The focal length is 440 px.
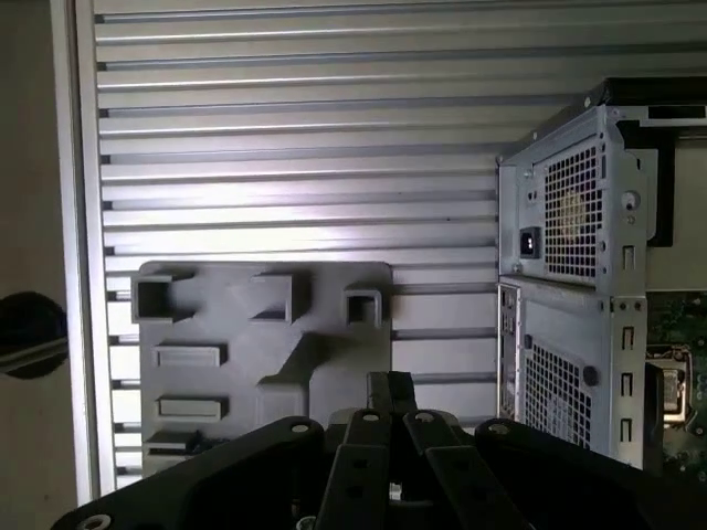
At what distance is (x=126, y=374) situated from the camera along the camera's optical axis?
0.385 m

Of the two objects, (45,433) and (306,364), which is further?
(45,433)

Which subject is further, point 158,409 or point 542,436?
point 158,409

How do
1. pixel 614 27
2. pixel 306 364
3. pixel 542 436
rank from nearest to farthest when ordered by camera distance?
1. pixel 542 436
2. pixel 306 364
3. pixel 614 27

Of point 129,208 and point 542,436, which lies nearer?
point 542,436

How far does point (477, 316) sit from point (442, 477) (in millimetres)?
301

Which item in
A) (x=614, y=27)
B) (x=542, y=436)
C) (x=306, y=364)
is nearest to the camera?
(x=542, y=436)

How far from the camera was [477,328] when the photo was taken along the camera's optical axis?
1.234 ft

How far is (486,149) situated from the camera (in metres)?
0.366

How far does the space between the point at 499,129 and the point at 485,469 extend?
13.06 inches

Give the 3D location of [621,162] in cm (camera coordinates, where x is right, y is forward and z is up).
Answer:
(12.4, 20.0, 4.9)

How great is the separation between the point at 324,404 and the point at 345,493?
304 mm

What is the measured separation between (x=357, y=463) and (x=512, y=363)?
0.876 ft

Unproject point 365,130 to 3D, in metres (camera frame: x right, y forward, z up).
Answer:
(0.009, 0.368, 0.117)

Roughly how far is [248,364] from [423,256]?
17.7cm

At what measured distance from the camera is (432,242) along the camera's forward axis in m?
0.372

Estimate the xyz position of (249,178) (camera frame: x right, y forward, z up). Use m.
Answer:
(-0.090, 0.373, 0.078)

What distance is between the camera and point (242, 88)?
1.210 feet

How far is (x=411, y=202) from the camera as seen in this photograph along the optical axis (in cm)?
37.1

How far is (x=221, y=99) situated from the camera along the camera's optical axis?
1.214 ft

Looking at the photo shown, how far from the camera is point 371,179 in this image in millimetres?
370

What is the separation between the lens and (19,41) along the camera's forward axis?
113.4 centimetres

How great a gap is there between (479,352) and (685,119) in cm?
22.9
